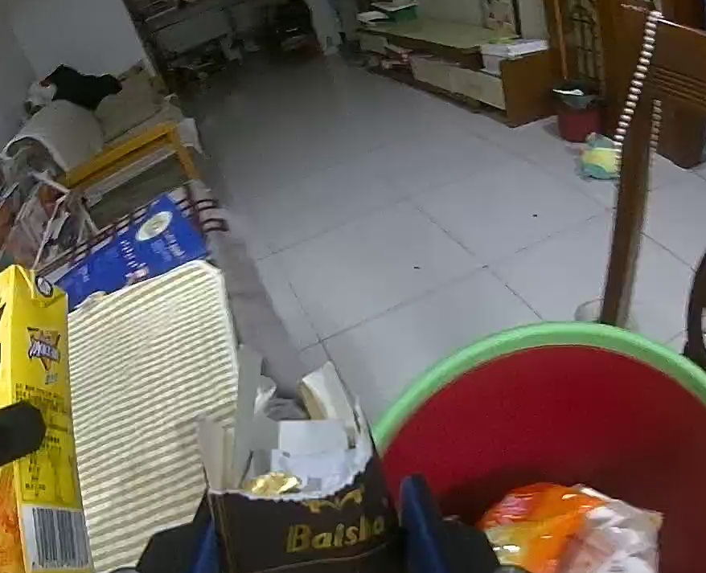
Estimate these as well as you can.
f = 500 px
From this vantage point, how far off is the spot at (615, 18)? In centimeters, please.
Around 167.9 centimeters.
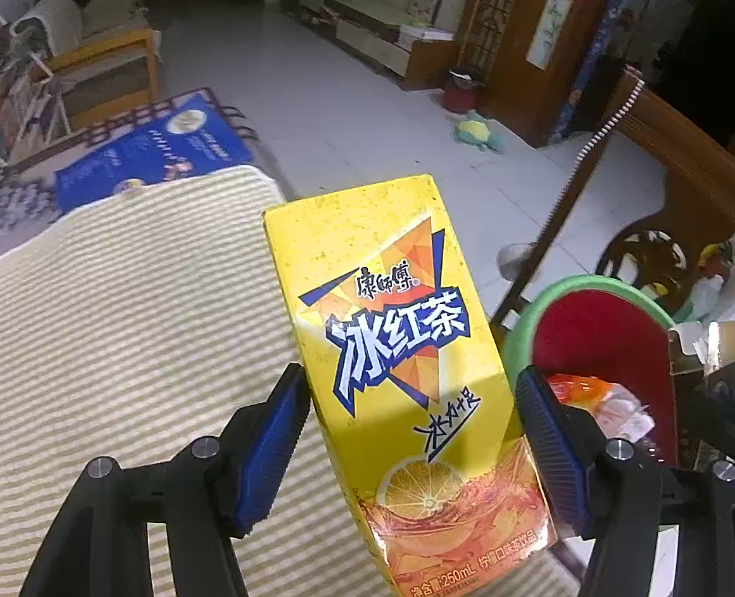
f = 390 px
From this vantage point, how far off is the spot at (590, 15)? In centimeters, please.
Around 136.7 centimeters.
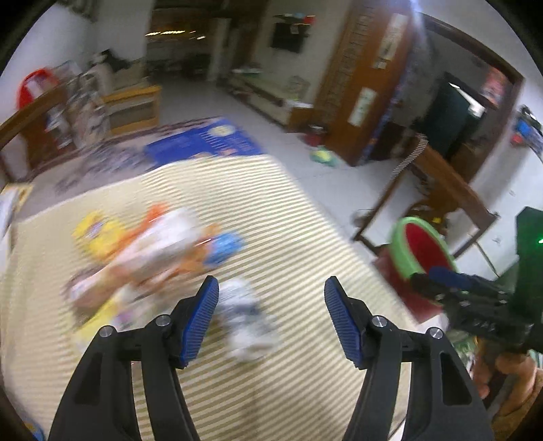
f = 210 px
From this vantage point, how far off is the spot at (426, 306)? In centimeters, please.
Around 28.3 centimeters.
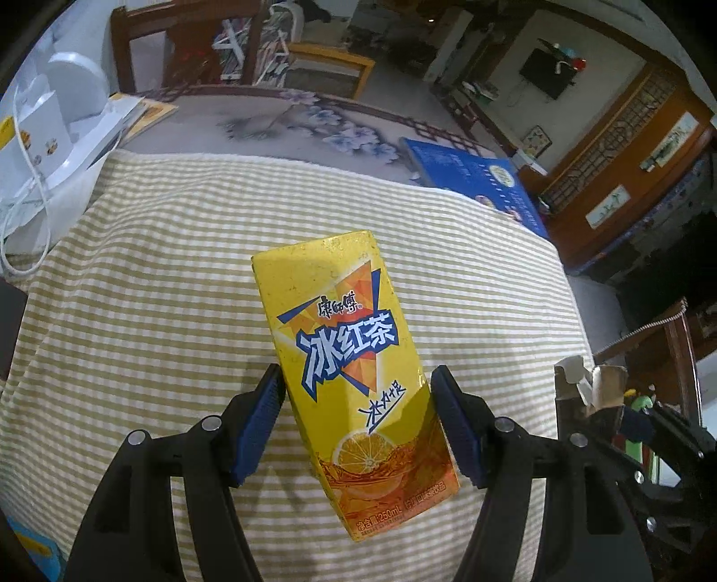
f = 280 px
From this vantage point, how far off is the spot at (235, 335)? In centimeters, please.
Around 17.1 centimeters.
